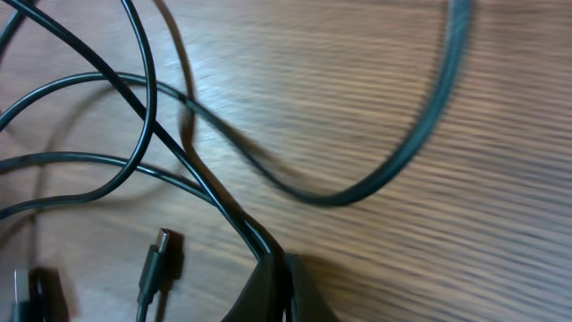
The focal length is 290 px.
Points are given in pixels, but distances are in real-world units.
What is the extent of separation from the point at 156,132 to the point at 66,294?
0.08 m

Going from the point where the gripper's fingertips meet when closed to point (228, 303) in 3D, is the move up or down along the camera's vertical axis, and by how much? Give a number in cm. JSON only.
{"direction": "down", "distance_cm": 1.8}

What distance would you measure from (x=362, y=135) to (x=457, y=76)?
34mm

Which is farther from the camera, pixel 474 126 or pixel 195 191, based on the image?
pixel 195 191

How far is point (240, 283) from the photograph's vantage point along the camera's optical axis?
4.12 inches

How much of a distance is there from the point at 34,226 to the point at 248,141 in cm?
10.8

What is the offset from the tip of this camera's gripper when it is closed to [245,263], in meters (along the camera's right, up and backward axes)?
(-0.014, -0.002, -0.010)

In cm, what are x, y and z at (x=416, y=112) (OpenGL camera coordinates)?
(4.3, 1.5, -9.3)

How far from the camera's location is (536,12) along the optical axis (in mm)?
87

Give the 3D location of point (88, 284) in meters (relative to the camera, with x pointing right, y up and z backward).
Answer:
(-0.081, -0.052, -0.120)

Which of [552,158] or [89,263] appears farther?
[89,263]

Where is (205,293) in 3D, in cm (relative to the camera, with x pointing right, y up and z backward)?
(-2.9, -5.0, -10.8)

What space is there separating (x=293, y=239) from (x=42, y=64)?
138 millimetres

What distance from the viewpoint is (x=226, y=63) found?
0.11m

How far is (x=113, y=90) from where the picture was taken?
0.398 feet

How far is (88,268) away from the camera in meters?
0.12

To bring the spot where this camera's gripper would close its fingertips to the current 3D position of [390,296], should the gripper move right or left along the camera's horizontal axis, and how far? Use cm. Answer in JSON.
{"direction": "right", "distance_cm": 3.5}

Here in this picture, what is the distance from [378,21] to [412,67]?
0.064ft

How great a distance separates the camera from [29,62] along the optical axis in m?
0.13

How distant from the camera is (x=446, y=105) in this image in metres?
0.09

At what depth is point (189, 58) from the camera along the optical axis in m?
0.11

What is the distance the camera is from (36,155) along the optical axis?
0.13m

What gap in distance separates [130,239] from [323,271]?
0.08 meters

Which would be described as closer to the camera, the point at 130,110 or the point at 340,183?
the point at 340,183

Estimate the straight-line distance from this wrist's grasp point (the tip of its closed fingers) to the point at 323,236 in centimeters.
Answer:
1.7
